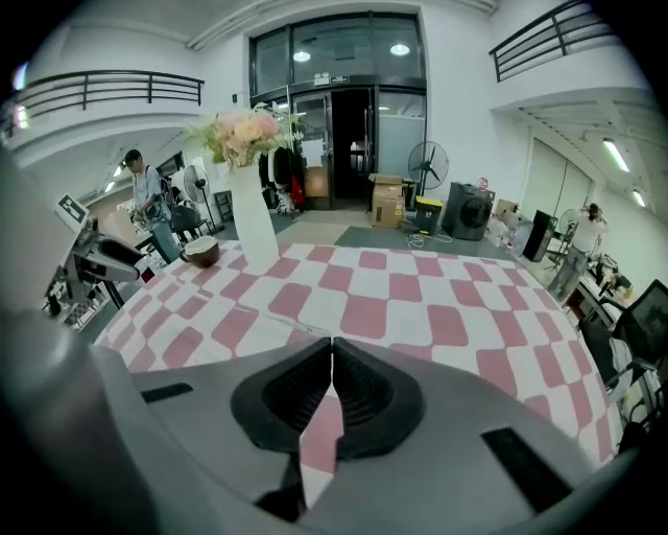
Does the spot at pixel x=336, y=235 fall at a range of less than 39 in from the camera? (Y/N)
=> N
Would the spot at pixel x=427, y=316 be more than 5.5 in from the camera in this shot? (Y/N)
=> Y
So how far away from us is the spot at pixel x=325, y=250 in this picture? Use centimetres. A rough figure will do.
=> 44 cm
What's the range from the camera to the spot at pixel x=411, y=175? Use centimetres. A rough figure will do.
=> 235 cm
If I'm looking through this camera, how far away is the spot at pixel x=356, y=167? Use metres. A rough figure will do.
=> 3.04 m
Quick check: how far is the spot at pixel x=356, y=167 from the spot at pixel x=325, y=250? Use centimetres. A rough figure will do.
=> 330 cm
